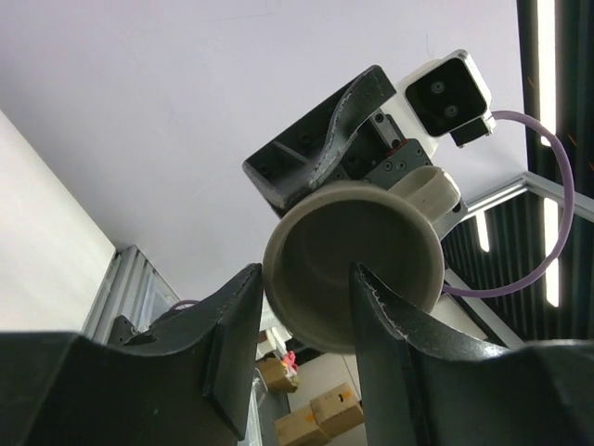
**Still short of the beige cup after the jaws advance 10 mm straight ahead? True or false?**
true

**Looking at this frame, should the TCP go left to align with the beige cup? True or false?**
false

